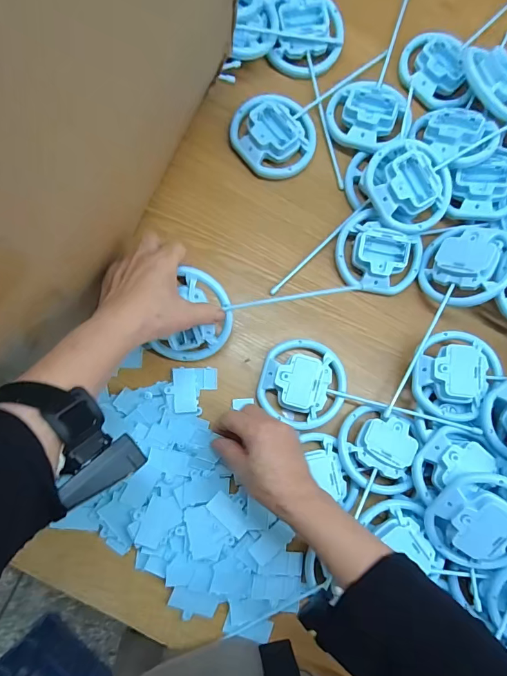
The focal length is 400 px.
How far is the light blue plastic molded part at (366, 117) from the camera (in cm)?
48.6
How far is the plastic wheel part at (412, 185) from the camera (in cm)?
46.4
